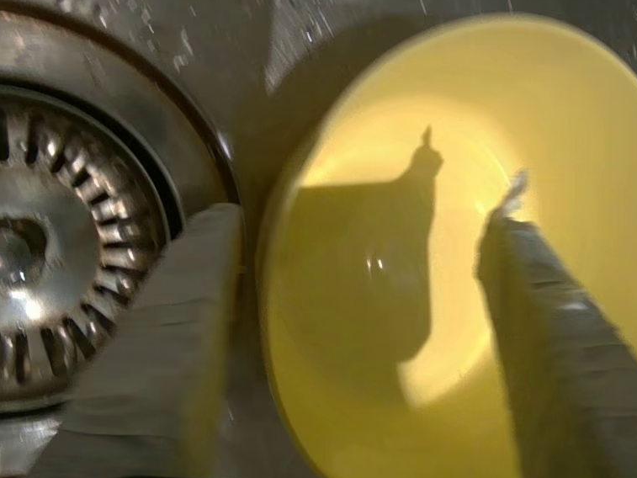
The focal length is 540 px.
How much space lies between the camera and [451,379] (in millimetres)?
177

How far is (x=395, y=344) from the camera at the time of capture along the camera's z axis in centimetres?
17.1

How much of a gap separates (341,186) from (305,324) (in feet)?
0.139

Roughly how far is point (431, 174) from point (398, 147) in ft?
0.047

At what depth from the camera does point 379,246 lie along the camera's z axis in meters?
0.167

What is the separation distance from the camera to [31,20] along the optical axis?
0.136 meters

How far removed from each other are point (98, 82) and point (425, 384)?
0.437 feet

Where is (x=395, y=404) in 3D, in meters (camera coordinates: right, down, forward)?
(0.024, 0.053, 0.170)

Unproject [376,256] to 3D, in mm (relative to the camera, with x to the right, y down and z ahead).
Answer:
(18, 5, 166)

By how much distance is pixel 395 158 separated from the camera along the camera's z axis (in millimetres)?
164

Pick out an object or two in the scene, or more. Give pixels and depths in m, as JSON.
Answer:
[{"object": "small round shallow yellow bowl", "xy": [455, 237], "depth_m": 0.175}]

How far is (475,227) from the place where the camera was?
177 mm

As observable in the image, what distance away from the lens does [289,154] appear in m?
0.159

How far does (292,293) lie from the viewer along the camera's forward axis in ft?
0.522

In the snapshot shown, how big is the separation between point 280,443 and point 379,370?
3.8 centimetres
